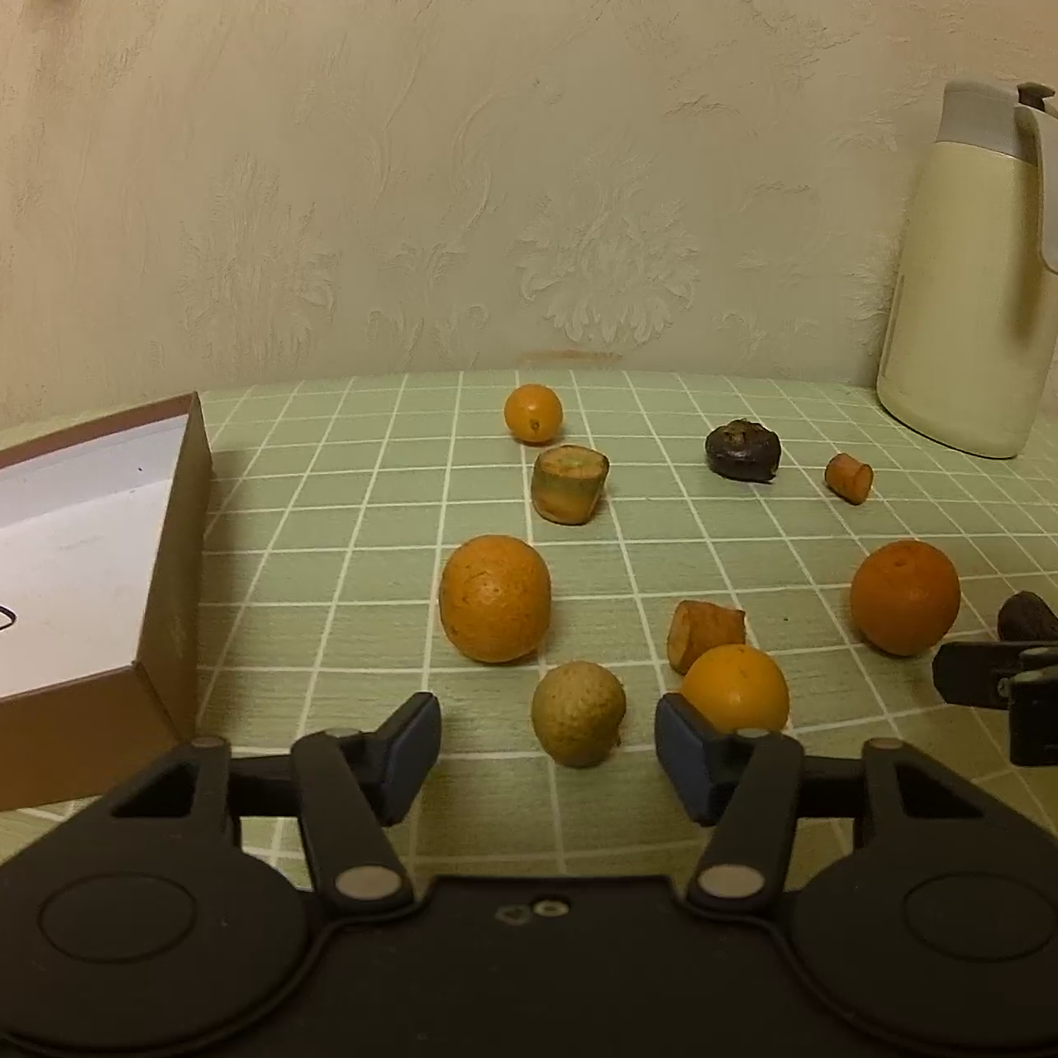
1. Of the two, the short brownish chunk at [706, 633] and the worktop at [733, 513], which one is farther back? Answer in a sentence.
The worktop is deeper.
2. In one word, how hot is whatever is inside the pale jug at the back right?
Unknown
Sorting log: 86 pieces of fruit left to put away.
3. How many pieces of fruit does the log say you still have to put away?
86 pieces of fruit
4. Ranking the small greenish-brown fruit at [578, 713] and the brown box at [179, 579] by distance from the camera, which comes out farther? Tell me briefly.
Farther: the brown box
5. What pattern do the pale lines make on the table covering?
A grid of squares
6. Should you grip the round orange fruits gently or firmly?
Gently
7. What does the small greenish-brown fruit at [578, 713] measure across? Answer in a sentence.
It measures about 2.5 cm.
